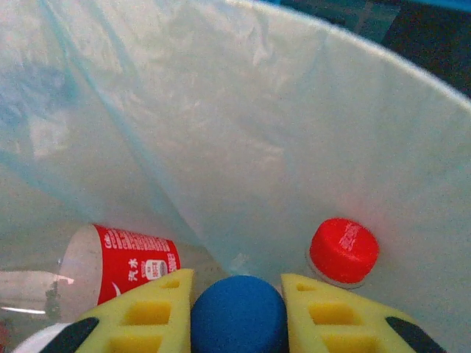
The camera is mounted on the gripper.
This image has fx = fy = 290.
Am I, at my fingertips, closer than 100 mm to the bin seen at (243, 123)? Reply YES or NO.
YES
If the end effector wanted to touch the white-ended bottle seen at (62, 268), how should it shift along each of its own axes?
83 mm left, 25 mm down, 33 mm forward
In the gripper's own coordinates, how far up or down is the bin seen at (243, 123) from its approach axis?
41 mm up
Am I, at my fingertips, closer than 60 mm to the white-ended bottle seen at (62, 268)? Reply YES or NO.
NO
